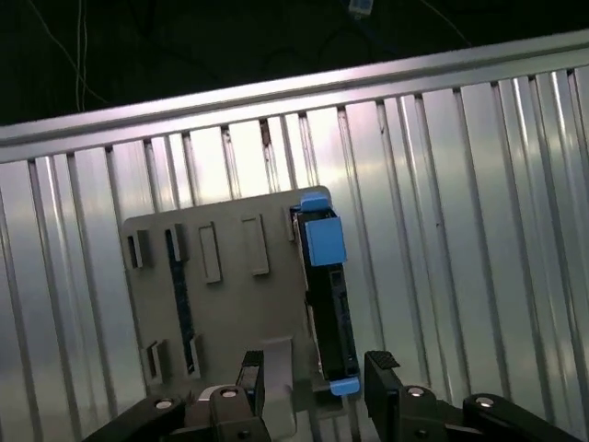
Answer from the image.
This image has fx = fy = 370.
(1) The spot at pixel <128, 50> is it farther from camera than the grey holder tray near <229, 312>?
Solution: yes
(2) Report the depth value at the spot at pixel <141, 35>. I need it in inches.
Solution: 47.8 inches
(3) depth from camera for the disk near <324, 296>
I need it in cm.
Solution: 21.3 centimetres
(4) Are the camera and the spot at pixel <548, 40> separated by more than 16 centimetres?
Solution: yes
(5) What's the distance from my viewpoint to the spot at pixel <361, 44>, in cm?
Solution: 120.1 centimetres
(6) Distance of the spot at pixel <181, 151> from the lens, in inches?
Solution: 14.5 inches
